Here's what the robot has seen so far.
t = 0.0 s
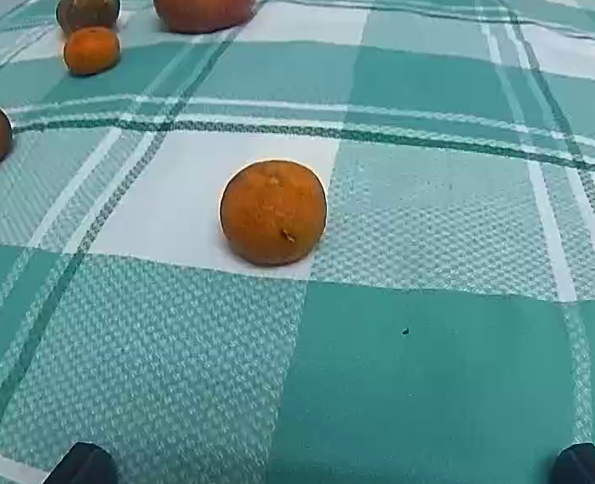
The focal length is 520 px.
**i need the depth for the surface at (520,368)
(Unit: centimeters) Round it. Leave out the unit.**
12

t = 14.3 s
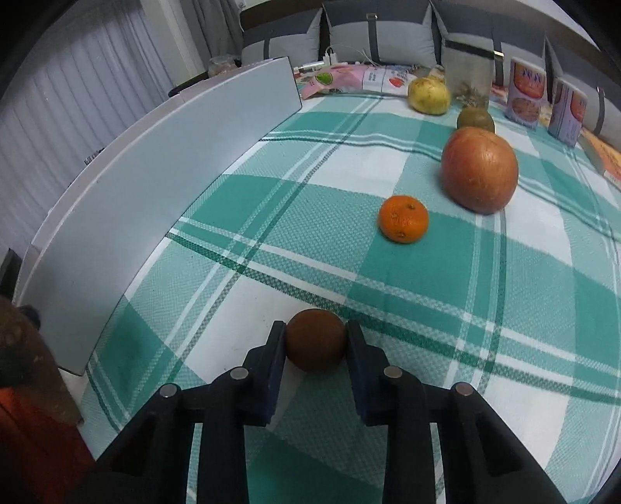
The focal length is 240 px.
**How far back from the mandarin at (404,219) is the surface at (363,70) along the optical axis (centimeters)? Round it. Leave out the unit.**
17

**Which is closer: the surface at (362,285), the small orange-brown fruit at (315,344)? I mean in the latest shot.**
small orange-brown fruit at (315,344)

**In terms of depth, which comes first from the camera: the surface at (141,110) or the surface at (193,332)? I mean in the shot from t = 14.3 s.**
surface at (193,332)

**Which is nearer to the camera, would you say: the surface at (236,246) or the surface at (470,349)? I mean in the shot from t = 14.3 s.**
surface at (470,349)

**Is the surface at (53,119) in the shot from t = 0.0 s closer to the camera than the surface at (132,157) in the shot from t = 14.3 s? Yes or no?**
No

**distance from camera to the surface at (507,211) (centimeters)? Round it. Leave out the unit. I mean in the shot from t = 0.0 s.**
17

